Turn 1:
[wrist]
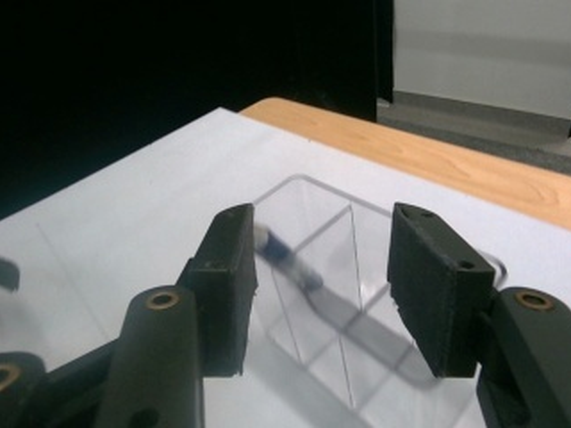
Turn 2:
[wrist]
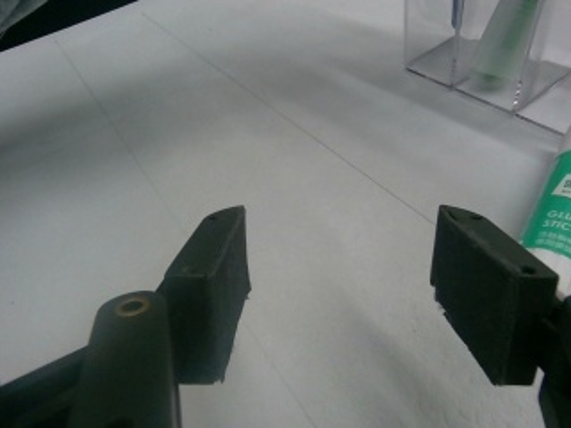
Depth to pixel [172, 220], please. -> 0.211 m.
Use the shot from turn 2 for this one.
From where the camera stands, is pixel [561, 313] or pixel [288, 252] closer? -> Pixel [561, 313].
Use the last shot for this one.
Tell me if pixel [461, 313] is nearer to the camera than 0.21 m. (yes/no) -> Yes.
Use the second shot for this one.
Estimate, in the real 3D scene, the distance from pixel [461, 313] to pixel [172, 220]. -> 0.161 m.
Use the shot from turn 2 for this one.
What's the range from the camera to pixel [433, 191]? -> 0.184 m.
